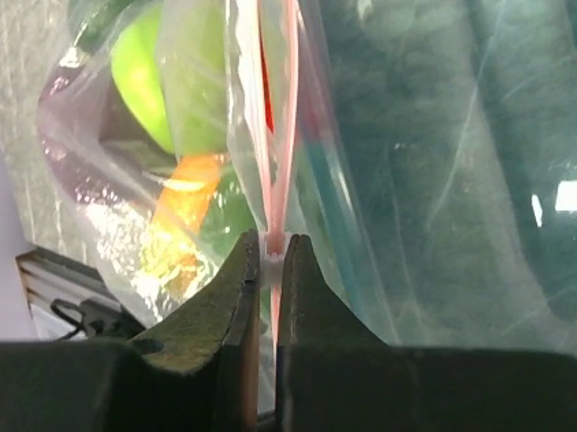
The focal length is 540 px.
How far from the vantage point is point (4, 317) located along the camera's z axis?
741mm

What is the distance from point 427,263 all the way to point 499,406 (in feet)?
0.834

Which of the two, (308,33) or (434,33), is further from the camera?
(308,33)

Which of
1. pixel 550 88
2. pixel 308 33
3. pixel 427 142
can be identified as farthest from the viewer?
pixel 308 33

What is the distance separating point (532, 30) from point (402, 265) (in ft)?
0.443

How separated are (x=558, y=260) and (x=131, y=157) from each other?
8.09 inches

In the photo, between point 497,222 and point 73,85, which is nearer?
point 497,222

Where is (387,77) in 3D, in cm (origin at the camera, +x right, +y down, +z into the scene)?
(4.9, -6.8, 26.0)

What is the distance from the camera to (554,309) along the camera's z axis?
239 millimetres

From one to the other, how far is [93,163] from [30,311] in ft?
1.875

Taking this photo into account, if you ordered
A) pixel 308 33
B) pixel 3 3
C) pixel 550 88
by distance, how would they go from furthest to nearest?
pixel 3 3 > pixel 308 33 > pixel 550 88

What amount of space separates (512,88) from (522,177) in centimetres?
3.9

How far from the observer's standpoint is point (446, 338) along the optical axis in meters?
0.286

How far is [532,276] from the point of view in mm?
241

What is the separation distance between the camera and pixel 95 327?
587mm

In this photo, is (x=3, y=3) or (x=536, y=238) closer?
(x=536, y=238)

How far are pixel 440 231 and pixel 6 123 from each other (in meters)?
0.570

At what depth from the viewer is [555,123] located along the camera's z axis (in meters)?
0.213

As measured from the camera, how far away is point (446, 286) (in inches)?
10.84

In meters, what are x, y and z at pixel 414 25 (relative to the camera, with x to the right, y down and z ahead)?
(0.058, -0.088, 0.241)

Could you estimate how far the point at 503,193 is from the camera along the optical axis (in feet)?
0.780

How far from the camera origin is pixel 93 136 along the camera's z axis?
0.277 meters

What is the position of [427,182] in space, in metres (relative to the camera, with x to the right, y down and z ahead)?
(0.068, -0.017, 0.263)
